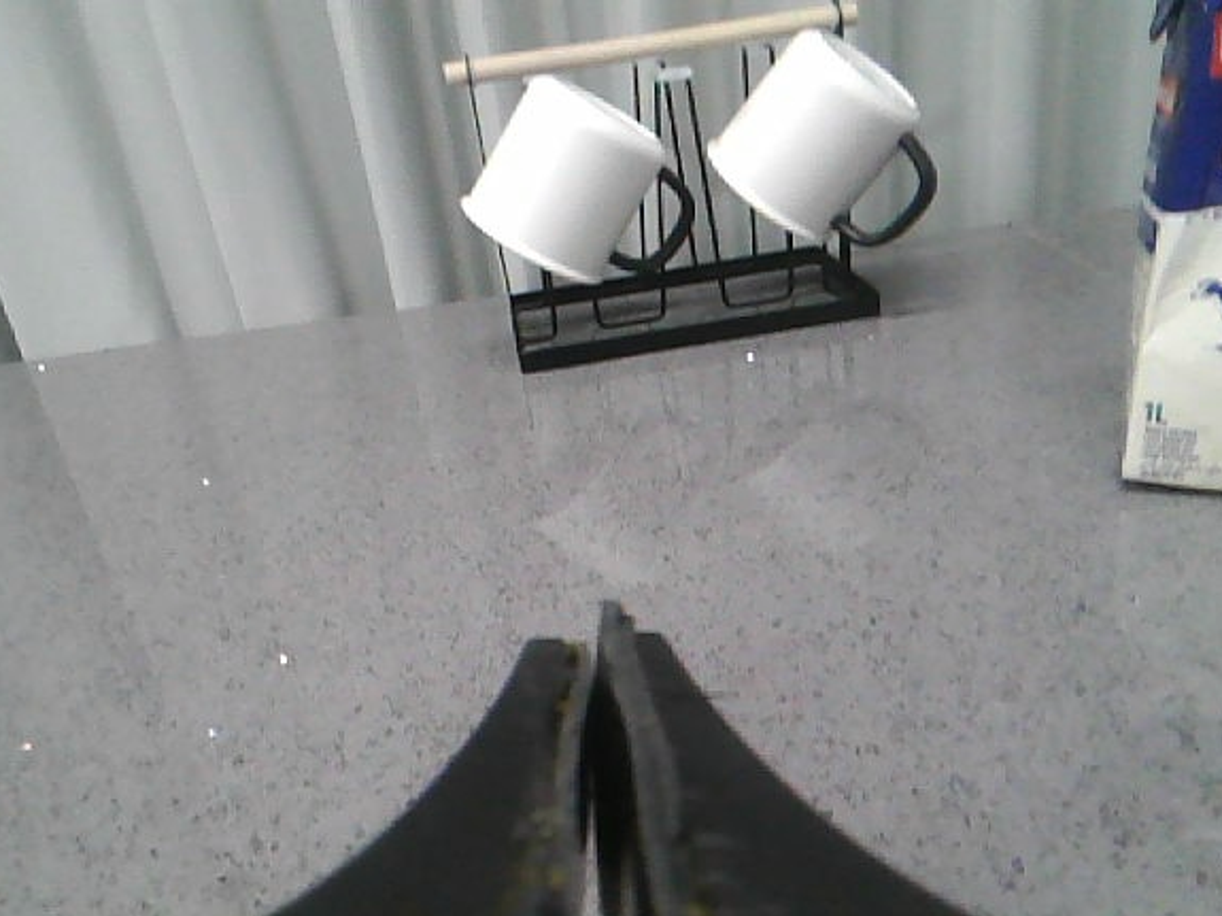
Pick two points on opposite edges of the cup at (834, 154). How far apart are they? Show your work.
Physical span ≈ 10.2 cm
Edge pixels: (778, 224), (895, 79)
Span in the image = √((895 - 778)² + (224 - 79)²) = 186 px
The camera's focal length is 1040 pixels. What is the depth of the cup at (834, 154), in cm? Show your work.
Depth = focal length × physical span / span in the image = 1040 × 10.2 / 186 = 57.0 cm
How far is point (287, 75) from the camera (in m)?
0.729
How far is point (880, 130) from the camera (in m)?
0.558
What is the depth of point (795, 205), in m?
0.583
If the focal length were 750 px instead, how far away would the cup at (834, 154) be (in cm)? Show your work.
Depth = focal length × physical span / span in the image = 750 × 10.2 / 186 = 41.1 cm
